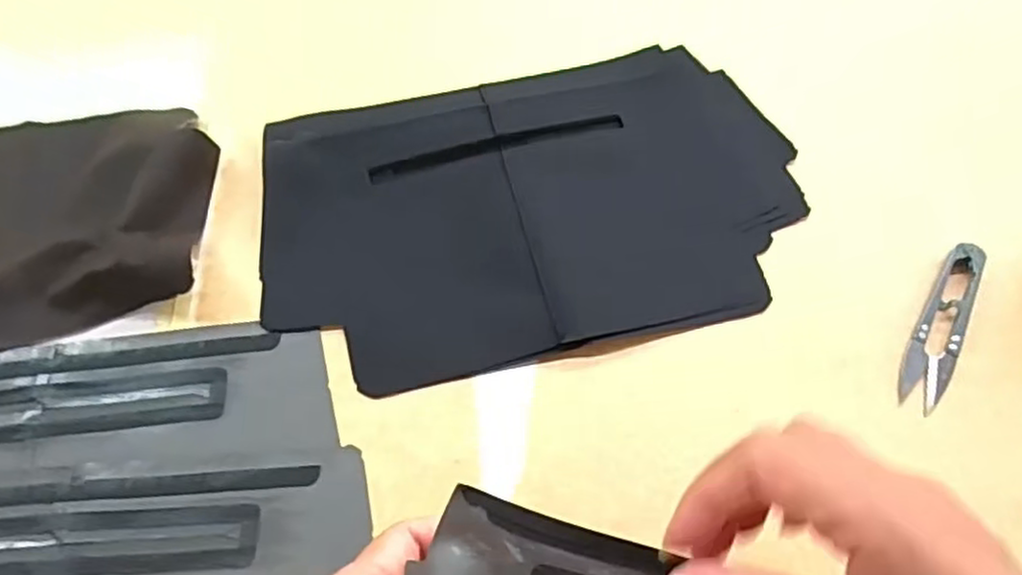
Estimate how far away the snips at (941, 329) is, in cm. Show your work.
Edges: (978, 246), (923, 414)
True size ≈ 9.3 cm
Size in pixels = √((978 - 923)² + (414 - 246)²) = 177 px
Focal length ≈ 700 px
Distance = focal length · true size / size in pixels = 700 · 9.3 / 177 = 36.8 cm
